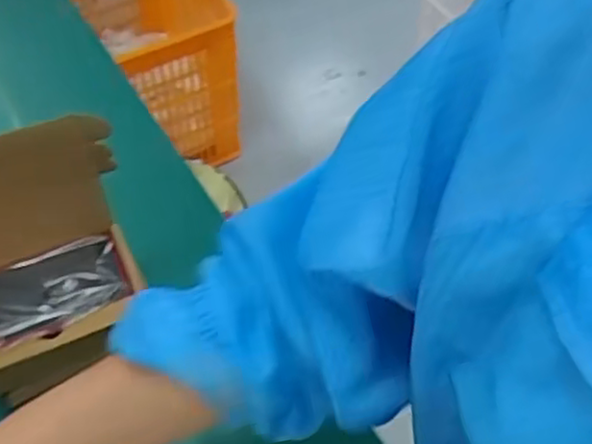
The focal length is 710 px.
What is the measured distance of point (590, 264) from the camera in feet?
0.685

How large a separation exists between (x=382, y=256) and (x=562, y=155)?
0.083 m

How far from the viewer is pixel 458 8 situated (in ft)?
5.374

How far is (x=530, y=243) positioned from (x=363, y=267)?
0.074 metres

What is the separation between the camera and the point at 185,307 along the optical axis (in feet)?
1.264

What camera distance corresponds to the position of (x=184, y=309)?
384 mm

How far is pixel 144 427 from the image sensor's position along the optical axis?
0.371m

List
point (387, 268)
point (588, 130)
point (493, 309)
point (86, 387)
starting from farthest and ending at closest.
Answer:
1. point (86, 387)
2. point (387, 268)
3. point (493, 309)
4. point (588, 130)

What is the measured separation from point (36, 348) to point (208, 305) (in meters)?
0.154

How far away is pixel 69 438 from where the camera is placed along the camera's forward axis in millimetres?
356

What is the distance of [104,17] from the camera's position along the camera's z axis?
2.172m

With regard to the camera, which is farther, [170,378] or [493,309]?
[170,378]

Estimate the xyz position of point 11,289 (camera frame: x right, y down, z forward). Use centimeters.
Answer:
(-20.1, 4.8, 49.2)

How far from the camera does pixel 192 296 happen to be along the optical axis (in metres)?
0.389

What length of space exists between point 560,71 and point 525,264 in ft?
0.201

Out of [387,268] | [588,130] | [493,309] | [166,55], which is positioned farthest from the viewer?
[166,55]

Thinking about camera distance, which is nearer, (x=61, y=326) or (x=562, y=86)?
(x=562, y=86)

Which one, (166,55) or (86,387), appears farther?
(166,55)

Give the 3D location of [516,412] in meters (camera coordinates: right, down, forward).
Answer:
(0.076, 0.066, 0.254)

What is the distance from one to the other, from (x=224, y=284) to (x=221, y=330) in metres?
0.024

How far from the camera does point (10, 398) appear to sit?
1.739 feet

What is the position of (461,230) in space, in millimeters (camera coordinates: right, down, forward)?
(57, 3, 250)

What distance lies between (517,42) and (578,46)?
0.018 metres
